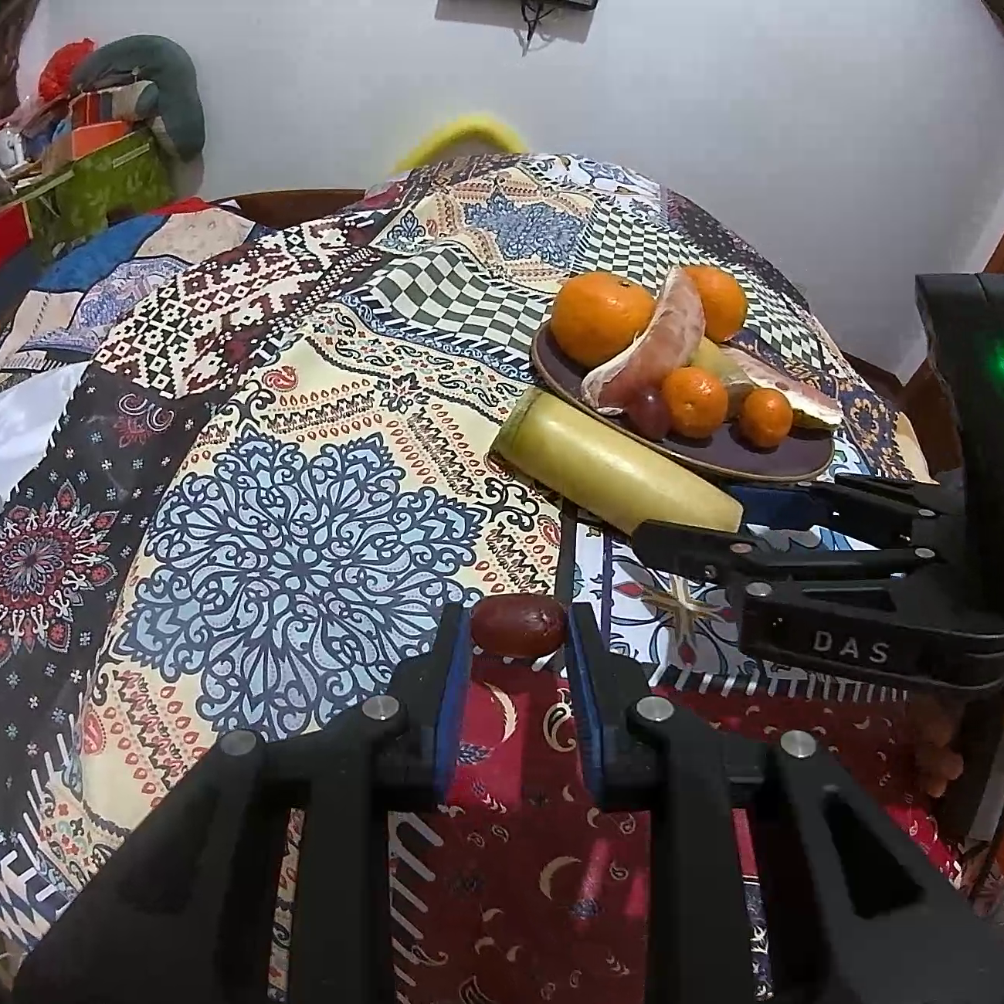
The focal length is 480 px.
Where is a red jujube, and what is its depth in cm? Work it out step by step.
Pixel: (518, 626)
Edges: (518, 594), (518, 659)
Size in the image = 659 - 594 = 65 px
Physical size ~ 1.7 cm
Depth = focal length * physical size / size in the image = 480 * 1.7 / 65 = 12.6 cm
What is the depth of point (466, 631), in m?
0.111
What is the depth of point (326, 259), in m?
0.277
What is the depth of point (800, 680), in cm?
15.8
